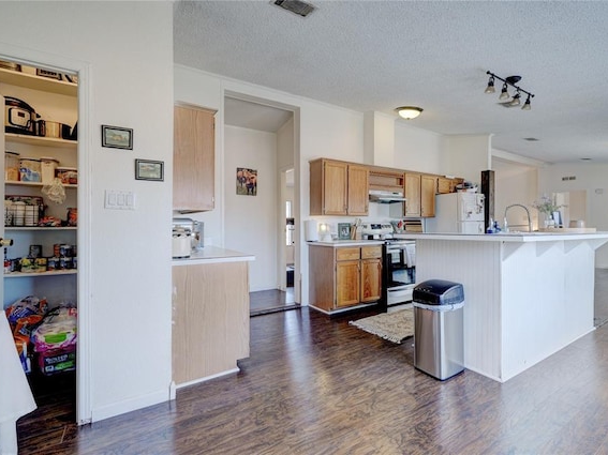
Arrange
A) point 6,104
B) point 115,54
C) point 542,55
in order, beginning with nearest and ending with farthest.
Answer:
point 115,54 → point 6,104 → point 542,55

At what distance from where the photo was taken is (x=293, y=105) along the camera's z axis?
15.0 feet

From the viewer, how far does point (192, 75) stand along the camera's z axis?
3805mm

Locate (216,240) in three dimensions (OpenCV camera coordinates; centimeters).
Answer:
(-104, 15, 395)

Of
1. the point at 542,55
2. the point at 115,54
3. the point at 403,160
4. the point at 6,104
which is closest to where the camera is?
the point at 115,54

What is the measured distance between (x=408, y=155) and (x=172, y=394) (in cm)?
524

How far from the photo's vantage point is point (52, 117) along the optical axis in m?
3.08

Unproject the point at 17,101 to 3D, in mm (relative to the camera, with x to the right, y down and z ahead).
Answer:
(-2346, -1039, 2766)

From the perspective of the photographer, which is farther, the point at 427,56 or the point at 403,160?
the point at 403,160

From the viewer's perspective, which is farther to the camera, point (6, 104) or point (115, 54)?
point (6, 104)

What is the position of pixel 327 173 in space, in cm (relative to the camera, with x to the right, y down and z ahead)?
(33, -74, 453)

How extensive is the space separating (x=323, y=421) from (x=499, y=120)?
5460 millimetres

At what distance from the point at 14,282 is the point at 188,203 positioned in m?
1.80

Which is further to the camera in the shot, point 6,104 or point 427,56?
point 427,56

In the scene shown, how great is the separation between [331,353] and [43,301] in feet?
8.60

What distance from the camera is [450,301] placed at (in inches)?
96.3

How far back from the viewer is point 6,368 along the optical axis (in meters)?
1.57

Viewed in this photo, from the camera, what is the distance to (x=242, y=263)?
2644 millimetres

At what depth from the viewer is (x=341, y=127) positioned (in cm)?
508

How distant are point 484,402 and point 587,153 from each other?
8.22 meters

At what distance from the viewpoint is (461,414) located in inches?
78.7

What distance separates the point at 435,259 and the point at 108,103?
2.71m

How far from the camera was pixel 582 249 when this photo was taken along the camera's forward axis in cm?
339
